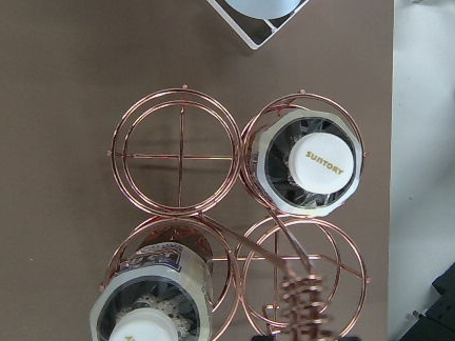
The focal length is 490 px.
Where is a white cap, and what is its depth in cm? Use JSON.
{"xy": [321, 158], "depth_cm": 28.9}
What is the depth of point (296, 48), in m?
0.501
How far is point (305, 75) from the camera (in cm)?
50.0
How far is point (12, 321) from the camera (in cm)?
40.4
